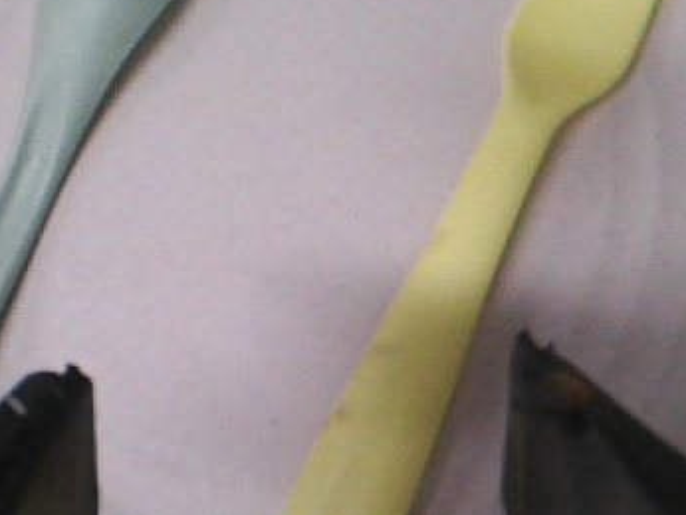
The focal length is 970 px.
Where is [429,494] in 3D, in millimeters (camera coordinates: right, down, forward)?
(17, 46, 198)

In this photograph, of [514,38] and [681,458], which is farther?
[514,38]

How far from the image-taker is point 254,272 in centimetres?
21.2

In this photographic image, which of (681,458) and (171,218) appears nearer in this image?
(681,458)

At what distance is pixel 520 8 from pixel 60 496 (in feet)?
0.468

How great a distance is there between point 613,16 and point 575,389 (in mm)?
114

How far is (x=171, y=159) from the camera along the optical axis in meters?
0.218

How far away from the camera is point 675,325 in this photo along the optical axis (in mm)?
189

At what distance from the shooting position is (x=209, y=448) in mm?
210

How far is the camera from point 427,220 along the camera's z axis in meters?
0.207

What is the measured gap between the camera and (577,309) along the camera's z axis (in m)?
0.198

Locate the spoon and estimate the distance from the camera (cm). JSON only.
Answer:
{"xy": [54, 123], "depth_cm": 21.7}

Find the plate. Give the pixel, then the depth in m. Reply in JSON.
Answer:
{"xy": [282, 173], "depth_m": 0.214}

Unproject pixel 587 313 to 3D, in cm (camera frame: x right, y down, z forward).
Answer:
(4.8, 1.1, 19.8)

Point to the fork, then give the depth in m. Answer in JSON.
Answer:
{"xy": [490, 210], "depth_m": 0.196}

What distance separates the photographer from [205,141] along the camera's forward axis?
0.714ft

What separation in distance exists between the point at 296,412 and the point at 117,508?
0.143 feet

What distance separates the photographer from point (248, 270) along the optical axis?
0.213m

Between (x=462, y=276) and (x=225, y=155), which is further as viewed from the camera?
(x=225, y=155)

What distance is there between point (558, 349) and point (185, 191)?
0.282ft
